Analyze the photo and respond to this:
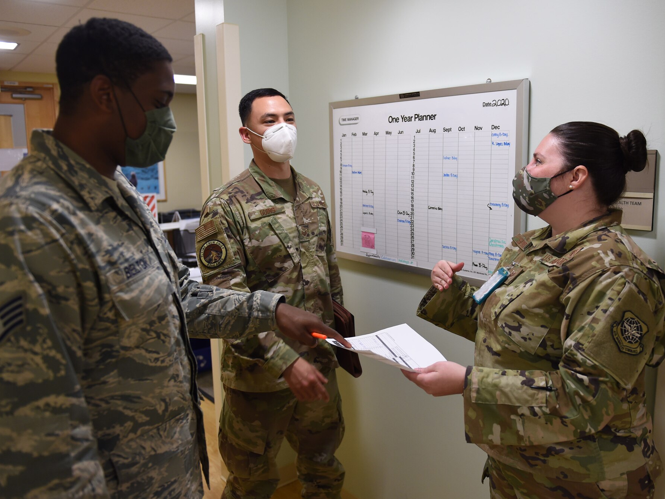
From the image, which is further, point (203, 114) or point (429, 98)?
point (203, 114)

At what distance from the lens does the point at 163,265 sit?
1.10 metres

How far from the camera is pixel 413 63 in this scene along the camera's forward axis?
2013 millimetres

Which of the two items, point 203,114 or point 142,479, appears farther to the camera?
point 203,114

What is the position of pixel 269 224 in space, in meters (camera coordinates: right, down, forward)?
(-0.23, -0.09, 1.89)

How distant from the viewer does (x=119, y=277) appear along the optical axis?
0.93 m

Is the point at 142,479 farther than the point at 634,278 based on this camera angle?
No

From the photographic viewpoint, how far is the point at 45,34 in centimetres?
473

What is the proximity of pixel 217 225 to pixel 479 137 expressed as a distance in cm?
96

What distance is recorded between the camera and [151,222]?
117 cm

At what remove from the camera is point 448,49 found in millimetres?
1877

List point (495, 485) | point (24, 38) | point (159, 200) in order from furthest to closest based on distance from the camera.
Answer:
point (159, 200)
point (24, 38)
point (495, 485)

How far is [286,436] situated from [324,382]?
81cm

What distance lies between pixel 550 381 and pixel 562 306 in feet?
0.61

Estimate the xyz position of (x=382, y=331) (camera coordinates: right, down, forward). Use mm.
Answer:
(165, 274, 1711)

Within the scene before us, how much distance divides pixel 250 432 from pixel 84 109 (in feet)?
4.53

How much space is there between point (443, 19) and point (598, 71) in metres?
0.63

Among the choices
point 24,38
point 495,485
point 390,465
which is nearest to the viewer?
point 495,485

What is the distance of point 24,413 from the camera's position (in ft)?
2.53

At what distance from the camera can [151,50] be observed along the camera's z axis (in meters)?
0.97

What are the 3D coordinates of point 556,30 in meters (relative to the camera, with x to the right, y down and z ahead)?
(0.68, -0.66, 1.57)

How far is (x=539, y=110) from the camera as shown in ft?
5.39

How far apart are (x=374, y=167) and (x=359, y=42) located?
0.55 meters
